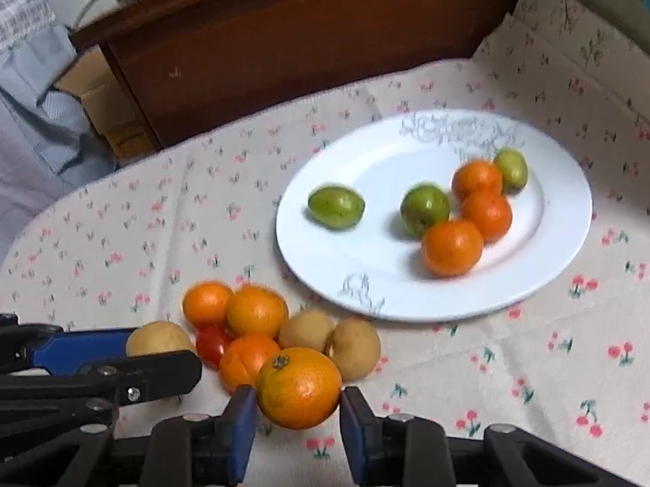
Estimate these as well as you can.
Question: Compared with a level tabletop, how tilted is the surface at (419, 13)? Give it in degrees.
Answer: 89

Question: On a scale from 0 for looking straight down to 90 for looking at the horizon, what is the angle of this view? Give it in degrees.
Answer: 49

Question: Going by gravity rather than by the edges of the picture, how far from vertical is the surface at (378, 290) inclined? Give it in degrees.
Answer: 77

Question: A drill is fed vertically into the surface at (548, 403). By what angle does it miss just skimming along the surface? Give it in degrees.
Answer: 90

